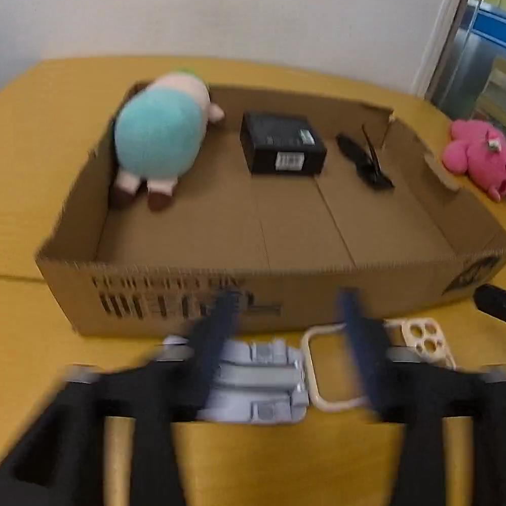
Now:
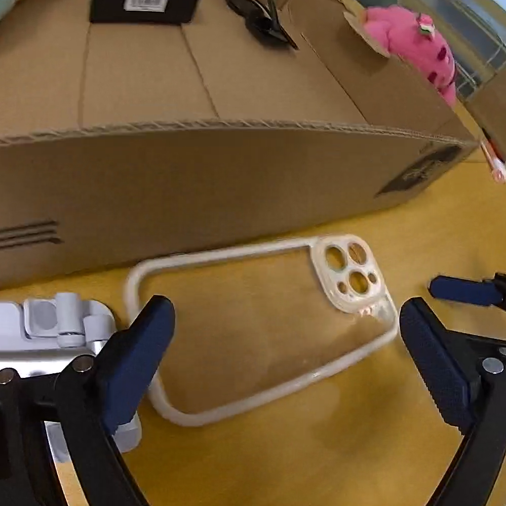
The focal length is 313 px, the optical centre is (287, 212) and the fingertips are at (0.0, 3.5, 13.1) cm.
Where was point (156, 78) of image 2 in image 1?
[306, 222]
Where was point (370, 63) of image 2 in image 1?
[444, 196]
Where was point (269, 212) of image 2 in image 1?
[379, 304]
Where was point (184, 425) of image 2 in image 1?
[326, 408]
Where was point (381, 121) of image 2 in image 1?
[455, 239]
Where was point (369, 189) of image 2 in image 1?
[438, 290]
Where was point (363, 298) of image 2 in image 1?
[432, 354]
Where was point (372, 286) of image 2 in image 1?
[438, 348]
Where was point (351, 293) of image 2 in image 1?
[424, 351]
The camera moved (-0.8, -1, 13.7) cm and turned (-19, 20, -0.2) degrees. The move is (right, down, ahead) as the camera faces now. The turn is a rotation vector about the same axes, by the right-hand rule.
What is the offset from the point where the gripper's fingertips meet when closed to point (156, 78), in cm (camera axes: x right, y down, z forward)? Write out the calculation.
Match in image 1: (306, 222)
Lens distortion: too large to triangulate
Depth by eye ≈ 19.4 cm
Right of the camera ≈ -9.3 cm
Down from the camera ≈ -9.6 cm
Offset = (right, down, depth) − fingertips = (-9.3, -9.6, 19.4) − (0.0, 3.5, 13.1) = (-9.3, -13.1, 6.3) cm
If I closed now, would that point be between the fingertips? no
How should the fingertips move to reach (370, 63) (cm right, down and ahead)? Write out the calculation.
Match in image 1: (444, 196)
Lens distortion: too large to triangulate
Depth by eye ≈ 29.3 cm
Right of the camera ≈ 8.7 cm
Down from the camera ≈ -15.7 cm
Offset = (right, down, depth) − fingertips = (8.7, -15.7, 29.3) − (0.0, 3.5, 13.1) = (8.7, -19.2, 16.2) cm
If I closed now, would that point be between the fingertips? no
